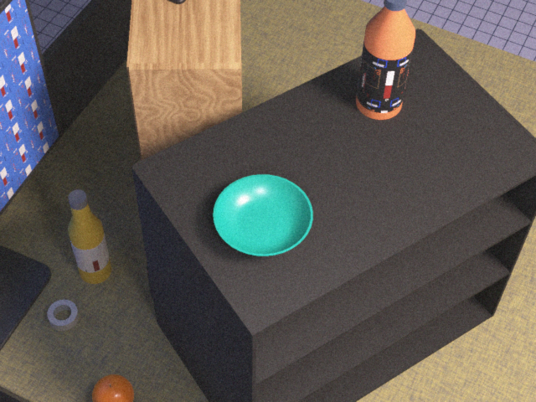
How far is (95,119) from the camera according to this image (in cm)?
199.5

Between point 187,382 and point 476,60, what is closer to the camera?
point 187,382

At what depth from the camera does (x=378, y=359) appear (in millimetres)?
1672

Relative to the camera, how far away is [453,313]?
5.670ft

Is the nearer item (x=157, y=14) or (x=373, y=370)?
(x=157, y=14)

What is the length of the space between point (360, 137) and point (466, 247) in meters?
0.244

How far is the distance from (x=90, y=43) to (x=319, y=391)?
837mm

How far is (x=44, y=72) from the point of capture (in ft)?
5.371

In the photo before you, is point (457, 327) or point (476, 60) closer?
point (457, 327)

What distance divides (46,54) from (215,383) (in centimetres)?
72.6

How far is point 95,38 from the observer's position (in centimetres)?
193.6

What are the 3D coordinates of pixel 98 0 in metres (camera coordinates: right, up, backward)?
(-0.338, 0.400, -1.903)

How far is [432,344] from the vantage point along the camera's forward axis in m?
1.691

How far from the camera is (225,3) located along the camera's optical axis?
1467 millimetres

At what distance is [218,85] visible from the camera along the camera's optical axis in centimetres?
141.5

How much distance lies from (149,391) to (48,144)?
48.4 cm

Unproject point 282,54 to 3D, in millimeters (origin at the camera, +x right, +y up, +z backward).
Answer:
(32, 324, -2113)

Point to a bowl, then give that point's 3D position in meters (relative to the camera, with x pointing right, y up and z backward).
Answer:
(263, 215), at (-0.006, -0.020, -1.297)
